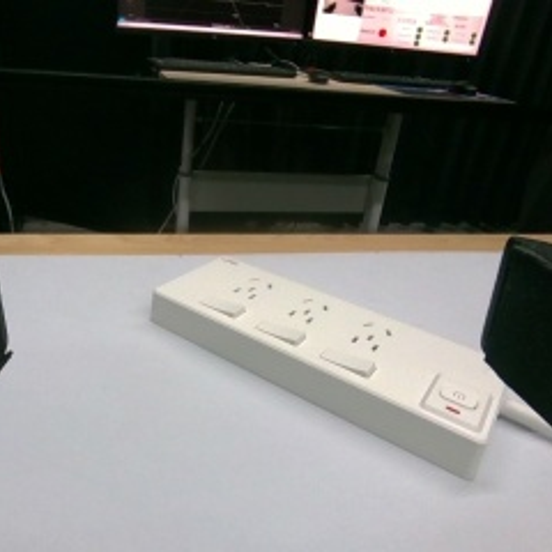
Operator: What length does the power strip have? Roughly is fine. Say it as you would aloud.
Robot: Twenty-one centimetres
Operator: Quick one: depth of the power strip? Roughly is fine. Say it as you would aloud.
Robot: Twenty-eight centimetres
